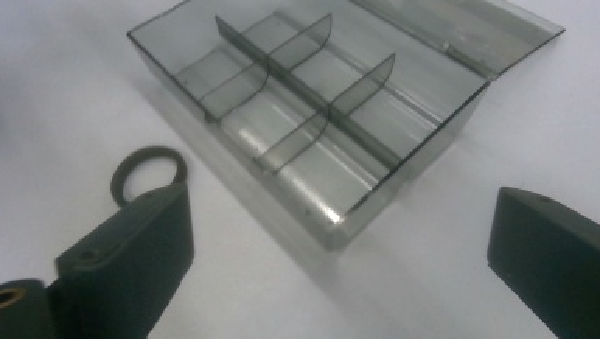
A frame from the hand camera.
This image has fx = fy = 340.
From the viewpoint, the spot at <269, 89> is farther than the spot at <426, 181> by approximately 4.4cm.
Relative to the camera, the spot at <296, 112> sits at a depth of 23.1cm.
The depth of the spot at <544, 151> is 20.3cm.
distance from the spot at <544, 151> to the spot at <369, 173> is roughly 11.0cm
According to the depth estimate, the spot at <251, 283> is 17.7cm from the camera.
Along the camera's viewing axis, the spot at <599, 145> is 20.2cm out.
